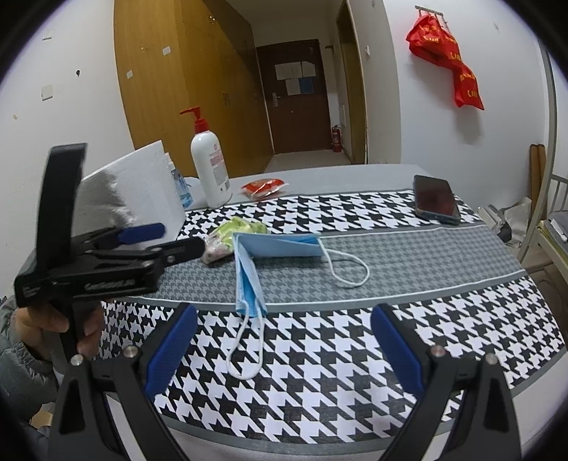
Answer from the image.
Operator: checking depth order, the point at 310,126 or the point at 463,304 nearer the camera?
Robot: point at 463,304
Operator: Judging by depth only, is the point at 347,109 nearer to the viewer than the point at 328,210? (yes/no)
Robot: no
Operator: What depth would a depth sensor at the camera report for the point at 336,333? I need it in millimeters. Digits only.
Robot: 165
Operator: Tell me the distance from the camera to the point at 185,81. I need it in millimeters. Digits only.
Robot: 1106
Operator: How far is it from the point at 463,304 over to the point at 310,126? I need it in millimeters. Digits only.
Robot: 3858
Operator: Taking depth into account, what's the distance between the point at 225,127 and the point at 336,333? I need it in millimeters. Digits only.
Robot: 2007
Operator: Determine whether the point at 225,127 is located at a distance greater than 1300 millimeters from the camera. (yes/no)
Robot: yes
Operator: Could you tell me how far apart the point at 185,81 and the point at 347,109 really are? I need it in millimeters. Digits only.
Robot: 2100
